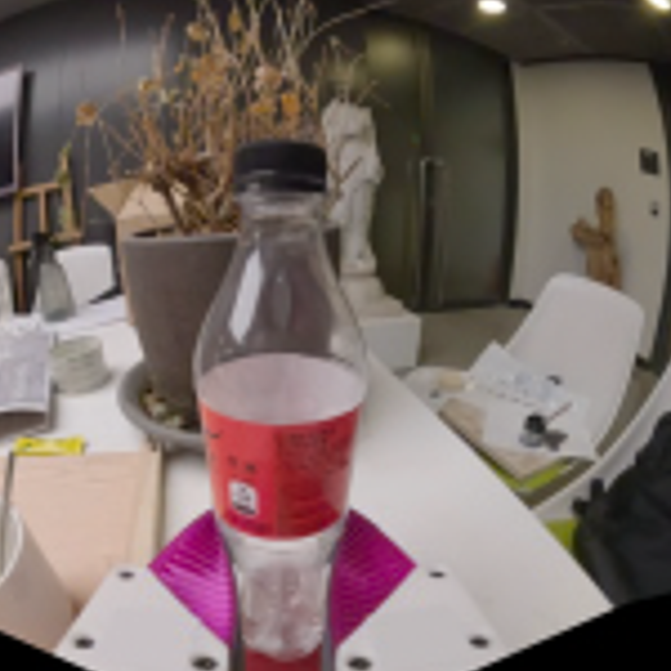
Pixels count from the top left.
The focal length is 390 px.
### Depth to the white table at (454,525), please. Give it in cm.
About 27.0 centimeters.

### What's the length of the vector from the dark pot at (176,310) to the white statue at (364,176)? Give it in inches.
About 75.9 inches.

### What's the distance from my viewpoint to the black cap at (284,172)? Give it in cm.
About 9.4 centimeters.

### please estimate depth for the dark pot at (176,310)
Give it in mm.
About 301 millimeters.

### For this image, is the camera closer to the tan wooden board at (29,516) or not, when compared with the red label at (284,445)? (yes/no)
No.

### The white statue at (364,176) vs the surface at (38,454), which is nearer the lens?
The surface at (38,454).

